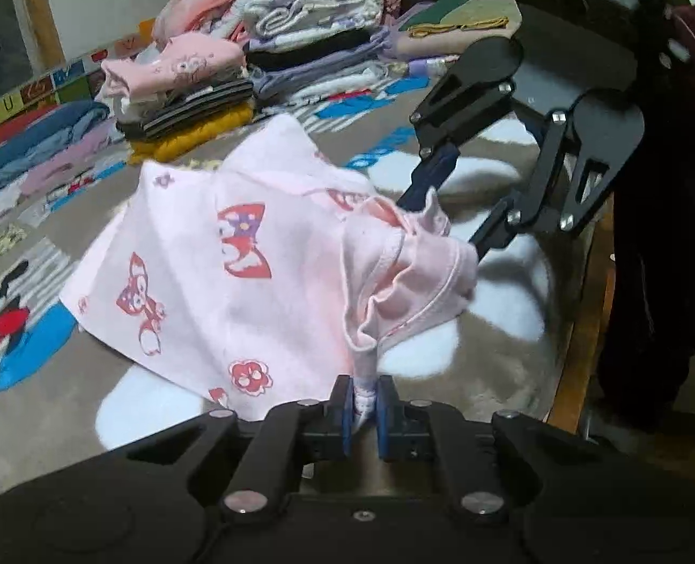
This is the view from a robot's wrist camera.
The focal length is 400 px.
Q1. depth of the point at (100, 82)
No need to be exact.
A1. approx. 54 inches

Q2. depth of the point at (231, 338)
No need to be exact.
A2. approx. 6 inches

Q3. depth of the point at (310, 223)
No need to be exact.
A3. approx. 7 inches

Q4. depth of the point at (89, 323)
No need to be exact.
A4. approx. 8 inches

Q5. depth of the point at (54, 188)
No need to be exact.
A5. approx. 31 inches

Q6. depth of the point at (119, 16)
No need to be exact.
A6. approx. 53 inches

